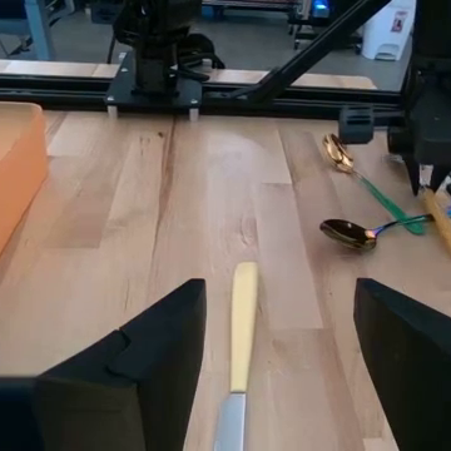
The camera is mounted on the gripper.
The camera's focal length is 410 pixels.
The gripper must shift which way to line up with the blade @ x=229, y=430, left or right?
Left
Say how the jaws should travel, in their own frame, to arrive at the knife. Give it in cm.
1.4cm left / 11.9cm down / 12.0cm forward
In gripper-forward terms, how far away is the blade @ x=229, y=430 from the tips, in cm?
8.6cm
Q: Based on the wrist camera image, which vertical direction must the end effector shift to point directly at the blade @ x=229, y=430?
Down
